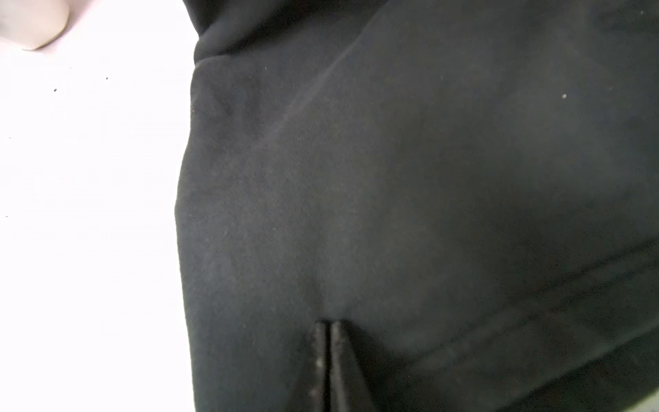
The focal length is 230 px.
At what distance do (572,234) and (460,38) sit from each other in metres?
0.101

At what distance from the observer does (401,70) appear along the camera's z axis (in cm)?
12.1

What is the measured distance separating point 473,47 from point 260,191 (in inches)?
5.06

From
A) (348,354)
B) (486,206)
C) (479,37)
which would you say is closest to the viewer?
(348,354)

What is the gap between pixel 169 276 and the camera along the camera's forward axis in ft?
0.411

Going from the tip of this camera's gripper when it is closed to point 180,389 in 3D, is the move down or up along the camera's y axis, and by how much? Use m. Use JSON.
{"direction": "down", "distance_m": 0.030}

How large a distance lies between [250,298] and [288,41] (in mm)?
143

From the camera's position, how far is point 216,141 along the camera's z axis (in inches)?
5.19

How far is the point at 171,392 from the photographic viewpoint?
0.349 feet

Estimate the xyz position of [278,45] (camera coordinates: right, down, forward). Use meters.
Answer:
(-0.032, -0.094, 0.148)

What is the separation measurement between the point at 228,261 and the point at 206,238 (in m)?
0.017

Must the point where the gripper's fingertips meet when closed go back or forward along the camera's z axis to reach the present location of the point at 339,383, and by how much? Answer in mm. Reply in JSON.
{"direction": "back", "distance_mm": 30}

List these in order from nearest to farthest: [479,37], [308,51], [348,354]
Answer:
[348,354] < [479,37] < [308,51]

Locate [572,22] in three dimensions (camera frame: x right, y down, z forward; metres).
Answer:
(0.120, -0.082, 0.113)

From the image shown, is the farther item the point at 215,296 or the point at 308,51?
the point at 308,51

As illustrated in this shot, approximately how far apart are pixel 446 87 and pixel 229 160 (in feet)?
0.383

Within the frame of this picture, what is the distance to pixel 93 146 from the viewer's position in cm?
16.7

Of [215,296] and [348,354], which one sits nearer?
[348,354]

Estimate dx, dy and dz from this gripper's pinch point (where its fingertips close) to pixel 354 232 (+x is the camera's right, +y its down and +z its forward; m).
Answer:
(0.013, -0.038, 0.008)

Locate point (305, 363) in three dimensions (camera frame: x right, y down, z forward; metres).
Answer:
(-0.007, 0.047, 0.071)

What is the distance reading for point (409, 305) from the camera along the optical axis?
92 mm

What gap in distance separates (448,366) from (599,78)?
13.4cm

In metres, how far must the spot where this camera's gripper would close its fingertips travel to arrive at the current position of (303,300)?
0.015

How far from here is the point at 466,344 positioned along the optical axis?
86 millimetres

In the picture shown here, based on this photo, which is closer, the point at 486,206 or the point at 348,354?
the point at 348,354

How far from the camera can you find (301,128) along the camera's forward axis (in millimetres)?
122

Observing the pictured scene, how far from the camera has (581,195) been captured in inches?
3.62
